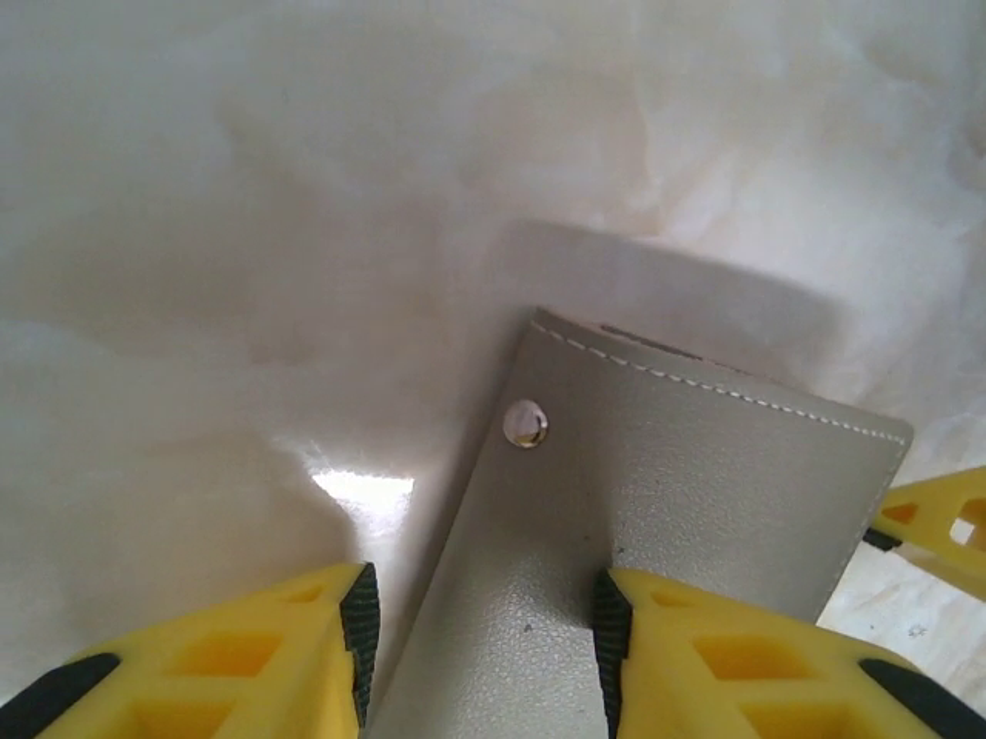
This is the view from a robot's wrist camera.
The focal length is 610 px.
1. For a grab at the centre of this view, which way should the robot correct to get the card holder at 695,493, left or right?
right
2. Does the card holder at 695,493 come before or after the image centre in a left-to-right scan?
after
